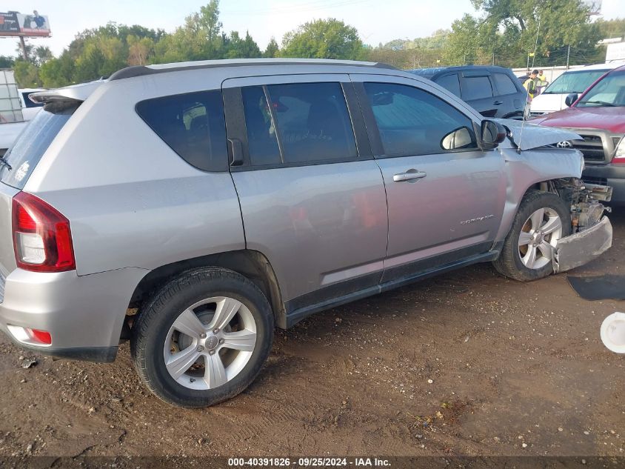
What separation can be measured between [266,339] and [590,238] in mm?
3202

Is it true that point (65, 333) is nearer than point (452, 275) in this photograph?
Yes

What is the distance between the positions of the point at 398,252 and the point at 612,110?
4700 millimetres

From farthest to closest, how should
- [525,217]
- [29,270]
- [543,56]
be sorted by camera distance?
[543,56] → [525,217] → [29,270]

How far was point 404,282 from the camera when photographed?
3732 millimetres

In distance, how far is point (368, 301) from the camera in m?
4.35

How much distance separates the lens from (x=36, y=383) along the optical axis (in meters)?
3.28

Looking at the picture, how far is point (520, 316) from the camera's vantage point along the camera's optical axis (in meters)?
3.97

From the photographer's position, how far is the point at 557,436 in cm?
263

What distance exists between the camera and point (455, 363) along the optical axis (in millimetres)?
3343

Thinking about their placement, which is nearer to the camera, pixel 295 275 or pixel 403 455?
pixel 403 455

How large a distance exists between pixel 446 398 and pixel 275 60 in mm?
2357

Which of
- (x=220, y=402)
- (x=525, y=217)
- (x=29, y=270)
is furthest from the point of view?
(x=525, y=217)

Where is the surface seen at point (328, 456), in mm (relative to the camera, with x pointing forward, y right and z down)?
(2551, 81, 1125)

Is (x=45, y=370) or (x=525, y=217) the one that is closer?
(x=45, y=370)

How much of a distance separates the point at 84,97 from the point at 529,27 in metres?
61.0

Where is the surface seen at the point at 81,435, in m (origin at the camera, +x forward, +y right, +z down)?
(2.76, -1.27, 1.10)

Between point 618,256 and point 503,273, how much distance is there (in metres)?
1.55

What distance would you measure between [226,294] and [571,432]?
1990 millimetres

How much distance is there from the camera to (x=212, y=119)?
2862 millimetres

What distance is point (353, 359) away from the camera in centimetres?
345

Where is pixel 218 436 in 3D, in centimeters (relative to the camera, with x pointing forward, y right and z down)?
(274, -51, 109)

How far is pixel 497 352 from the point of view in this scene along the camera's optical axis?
346 cm
